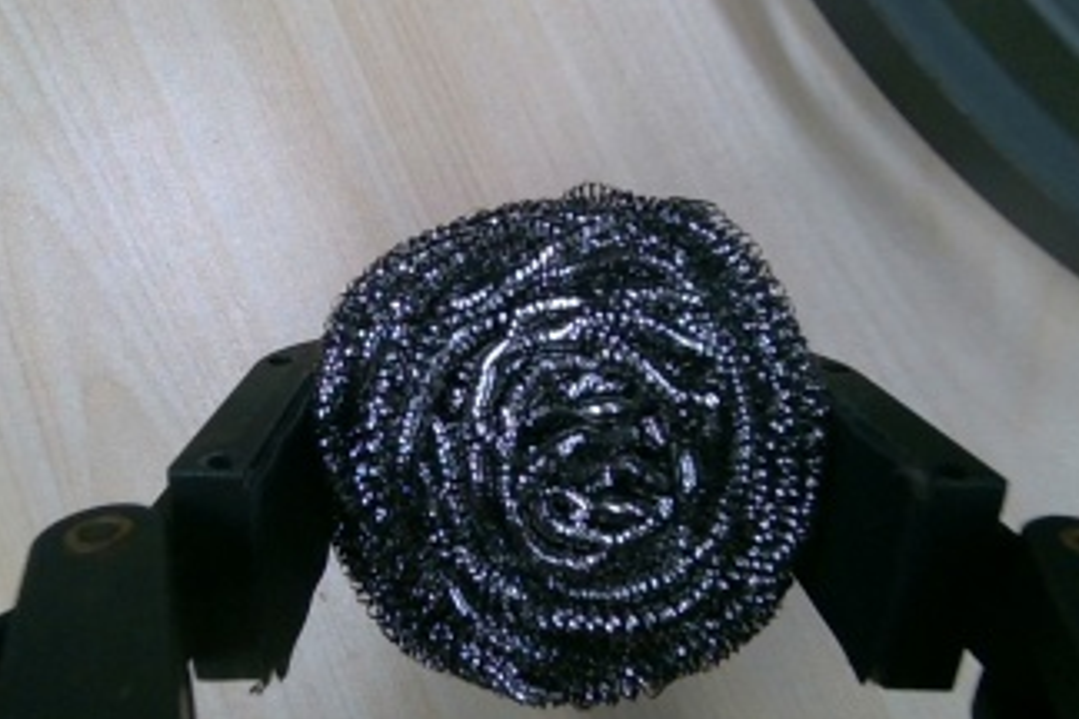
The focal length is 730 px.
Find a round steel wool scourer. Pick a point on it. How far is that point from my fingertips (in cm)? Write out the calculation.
Where the fingertips would meet: at (532, 377), depth ≈ 11.2 cm
Round steel wool scourer: at (571, 394), depth ≈ 6.2 cm
Ahead = object depth - fingertip depth = 6.2 - 11.2 = -5.0 cm
Right of the fingertips ≈ -0.1 cm
Down from the fingertips ≈ -0.1 cm
Straight-line distance = √(ahead² + right² + down²) = √((-5.0)² + (-0.1)² + (-0.1)²) = 5.0 cm
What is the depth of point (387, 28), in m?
0.149
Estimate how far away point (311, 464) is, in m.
0.079
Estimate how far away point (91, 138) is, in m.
0.152
